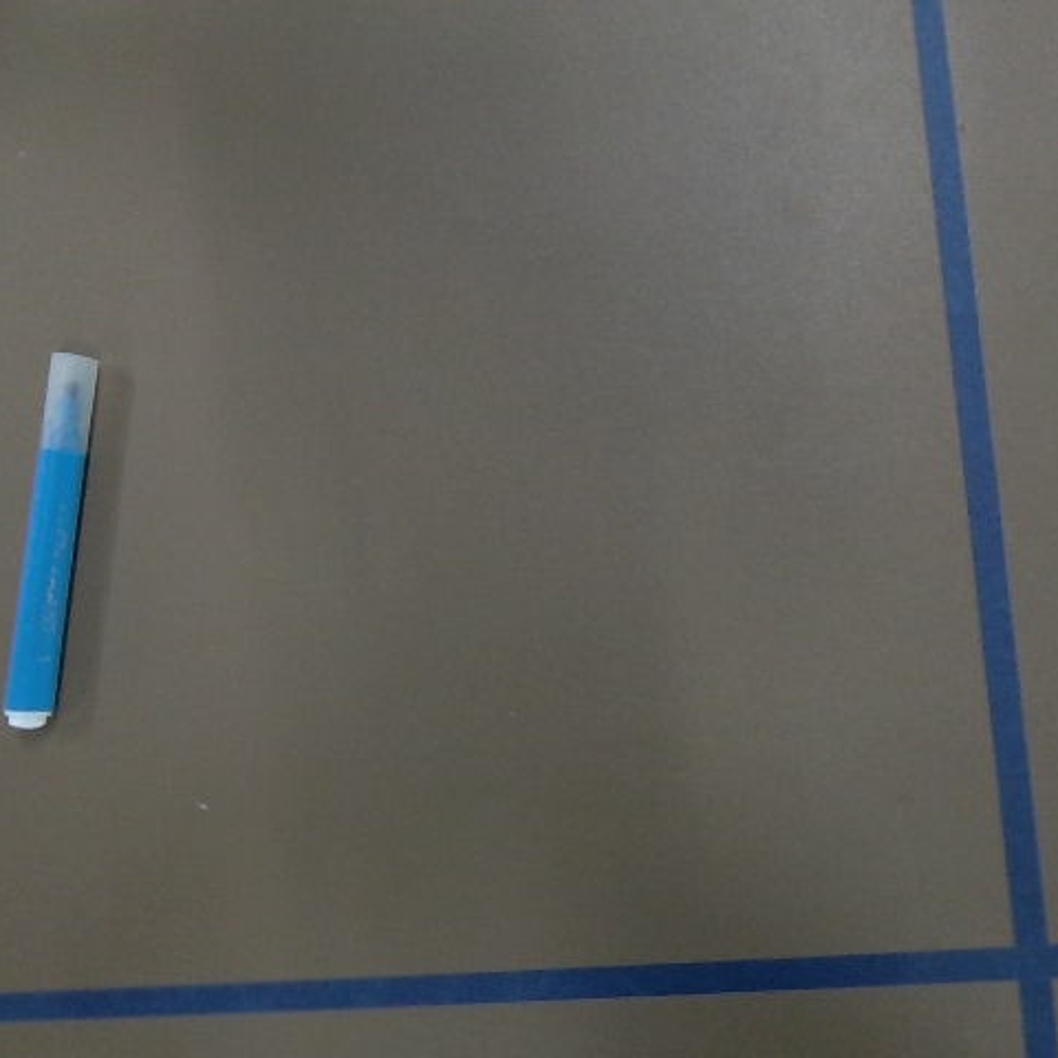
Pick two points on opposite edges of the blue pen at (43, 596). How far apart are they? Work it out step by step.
True size ≈ 13.6 cm
Opposite edges: (26, 729), (76, 355)
Size in the image = sqrt((76 - 26)^2 + (729 - 355)^2) = 377 px
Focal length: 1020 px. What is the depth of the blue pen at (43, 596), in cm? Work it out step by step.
Depth = focal length * true size / size in the image = 1020 * 13.6 / 377 = 36.8 cm
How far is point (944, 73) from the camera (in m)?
0.349
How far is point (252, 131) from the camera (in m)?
0.380
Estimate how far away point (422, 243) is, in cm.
36.7
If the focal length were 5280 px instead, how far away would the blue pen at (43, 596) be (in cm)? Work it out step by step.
Depth = focal length * true size / size in the image = 5280 * 13.6 / 377 = 190.5 cm
